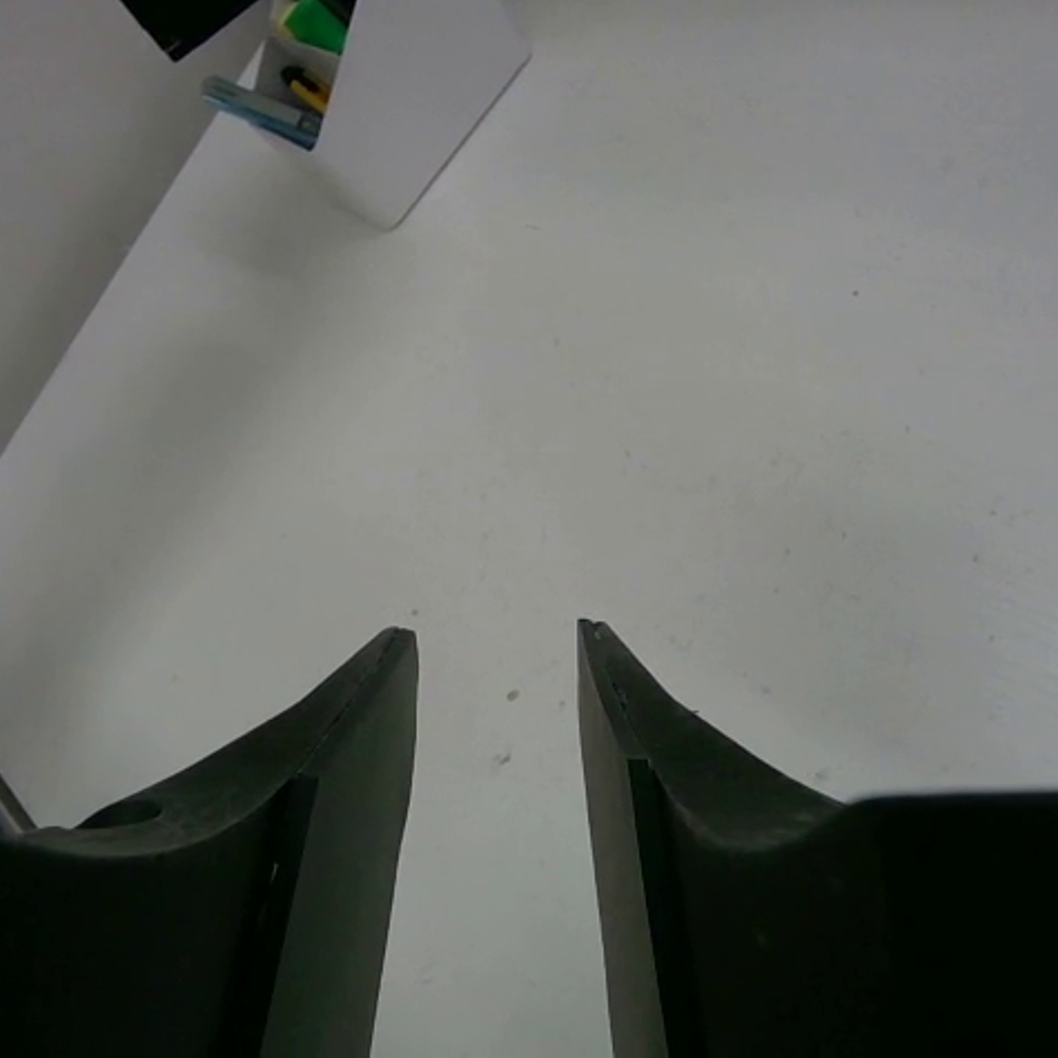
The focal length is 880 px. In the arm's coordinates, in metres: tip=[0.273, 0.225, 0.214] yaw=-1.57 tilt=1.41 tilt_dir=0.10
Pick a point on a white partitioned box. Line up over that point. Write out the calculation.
White partitioned box: pixel (426, 61)
Where the gripper would land: (795, 826)
Error right in the image ≈ -0.119 m
Error up in the image ≈ 0.405 m
Image right, in the arm's axes = (cos(yaw), sin(yaw)) = (cos(-1.57), sin(-1.57)) = (0.001, -1.000)
Image up, in the arm's axes = (-sin(yaw), cos(yaw)) = (1.000, 0.001)
Move = error right × image right + error up × image up = -0.119 × (0.001, -1.000) + 0.405 × (1.000, 0.001) = (0.405, 0.119) m
New position = tip + move = (0.273, 0.225) + (0.405, 0.119) = (0.678, 0.344) m
Length of the move = √(0.405² + 0.119²) = 0.422 m
Already lined up (within 0.02 m)? 0.422 ≥ 0.02, so no
